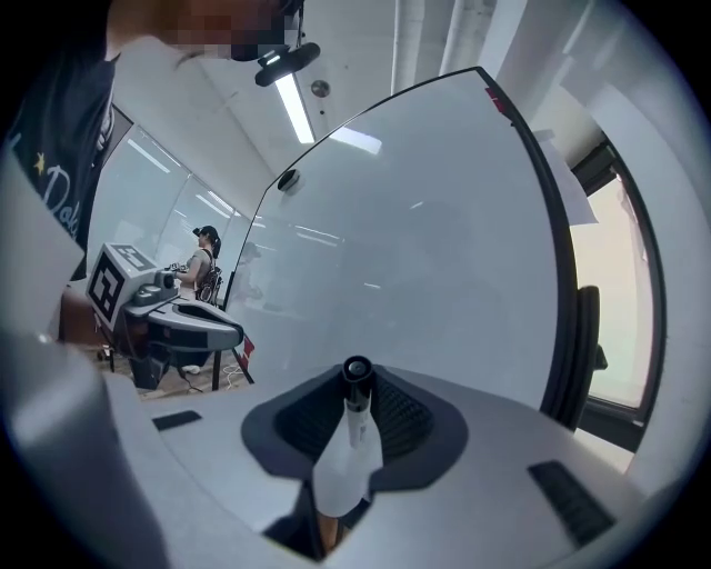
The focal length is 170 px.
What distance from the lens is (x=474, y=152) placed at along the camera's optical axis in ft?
0.564

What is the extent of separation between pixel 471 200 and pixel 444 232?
0.178 ft

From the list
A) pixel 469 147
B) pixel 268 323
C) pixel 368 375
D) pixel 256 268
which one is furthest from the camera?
pixel 256 268

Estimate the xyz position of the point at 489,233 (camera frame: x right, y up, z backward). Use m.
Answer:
(0.142, 0.053, -0.149)

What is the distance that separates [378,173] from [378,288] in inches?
8.79

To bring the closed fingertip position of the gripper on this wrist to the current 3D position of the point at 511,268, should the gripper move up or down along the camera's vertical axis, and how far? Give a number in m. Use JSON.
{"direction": "up", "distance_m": 0.068}

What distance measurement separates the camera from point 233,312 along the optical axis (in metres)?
0.681

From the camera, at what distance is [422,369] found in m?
0.161

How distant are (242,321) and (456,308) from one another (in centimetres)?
68.6

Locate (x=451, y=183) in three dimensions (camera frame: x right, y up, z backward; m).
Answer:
(0.127, 0.133, -0.188)

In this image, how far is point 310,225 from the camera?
0.392m

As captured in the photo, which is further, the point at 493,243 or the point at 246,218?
the point at 246,218

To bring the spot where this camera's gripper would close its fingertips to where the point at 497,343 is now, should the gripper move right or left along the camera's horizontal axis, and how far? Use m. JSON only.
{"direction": "right", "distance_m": 0.137}

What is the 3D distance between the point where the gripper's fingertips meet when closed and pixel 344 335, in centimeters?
13.7

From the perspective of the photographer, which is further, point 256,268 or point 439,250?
point 256,268

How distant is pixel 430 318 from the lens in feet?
0.563

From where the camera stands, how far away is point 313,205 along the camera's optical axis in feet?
1.356

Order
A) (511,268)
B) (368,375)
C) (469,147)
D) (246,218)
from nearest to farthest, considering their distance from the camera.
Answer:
(368,375)
(511,268)
(469,147)
(246,218)

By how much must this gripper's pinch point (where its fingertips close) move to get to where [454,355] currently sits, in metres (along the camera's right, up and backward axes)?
(0.104, -0.019, -0.039)

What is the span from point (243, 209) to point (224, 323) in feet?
11.808

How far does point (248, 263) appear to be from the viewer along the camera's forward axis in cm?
69.5

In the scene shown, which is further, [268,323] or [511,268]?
[268,323]

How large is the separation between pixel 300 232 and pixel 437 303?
37.3 centimetres

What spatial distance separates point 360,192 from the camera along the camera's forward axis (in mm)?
302

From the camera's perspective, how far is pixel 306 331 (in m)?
0.301

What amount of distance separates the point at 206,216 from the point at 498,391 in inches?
144.36

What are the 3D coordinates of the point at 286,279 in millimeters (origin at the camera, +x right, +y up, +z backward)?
(-178, 10, -401)
